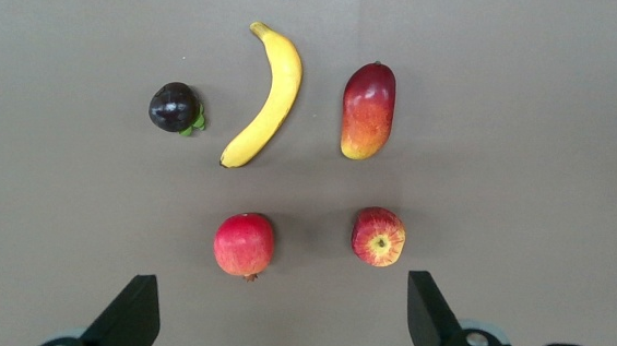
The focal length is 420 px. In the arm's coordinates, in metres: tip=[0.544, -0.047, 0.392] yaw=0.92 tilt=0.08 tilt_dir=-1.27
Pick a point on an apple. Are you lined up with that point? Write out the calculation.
Apple: pixel (378, 240)
Going straight down, the gripper lands at: (318, 123)
Gap right in the image ≈ 0.073 m
Gap up in the image ≈ -0.137 m
Image right, in the arm's axes = (cos(yaw), sin(yaw)) = (cos(0.92), sin(0.92)) = (0.606, 0.796)
Image up, in the arm's axes = (-sin(yaw), cos(yaw)) = (-0.796, 0.606)
Move = gap right × image right + gap up × image up = 0.073 × (0.606, 0.796) + (-0.137) × (-0.796, 0.606) = (0.153, -0.025) m
New position = tip + move = (0.544, -0.047) + (0.153, -0.025) = (0.697, -0.072) m
Length of the move = √(0.153² + (-0.025)²) = 0.155 m
Lined up (within 0.02 m)? 0.155 ≥ 0.02, so no
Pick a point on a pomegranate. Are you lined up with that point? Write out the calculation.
Pomegranate: pixel (245, 242)
Going straight down, the gripper lands at: (318, 123)
Gap right in the image ≈ -0.091 m
Gap up in the image ≈ -0.137 m
Image right, in the arm's axes = (cos(yaw), sin(yaw)) = (cos(0.92), sin(0.92)) = (0.606, 0.796)
Image up, in the arm's axes = (-sin(yaw), cos(yaw)) = (-0.796, 0.606)
Move = gap right × image right + gap up × image up = -0.091 × (0.606, 0.796) + (-0.137) × (-0.796, 0.606) = (0.054, -0.155) m
New position = tip + move = (0.544, -0.047) + (0.054, -0.155) = (0.598, -0.202) m
Length of the move = √(0.054² + (-0.155)²) = 0.164 m
Lined up (within 0.02 m)? 0.164 ≥ 0.02, so no
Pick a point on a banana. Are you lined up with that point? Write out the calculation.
Banana: pixel (283, 58)
Going straight down, the gripper lands at: (318, 123)
Gap right in the image ≈ -0.040 m
Gap up in the image ≈ 0.086 m
Image right, in the arm's axes = (cos(yaw), sin(yaw)) = (cos(0.92), sin(0.92)) = (0.606, 0.796)
Image up, in the arm's axes = (-sin(yaw), cos(yaw)) = (-0.796, 0.606)
Move = gap right × image right + gap up × image up = -0.040 × (0.606, 0.796) + 0.086 × (-0.796, 0.606) = (-0.093, 0.020) m
New position = tip + move = (0.544, -0.047) + (-0.093, 0.020) = (0.451, -0.027) m
Length of the move = √((-0.093)² + 0.020²) = 0.095 m
Lined up (within 0.02 m)? 0.095 ≥ 0.02, so no
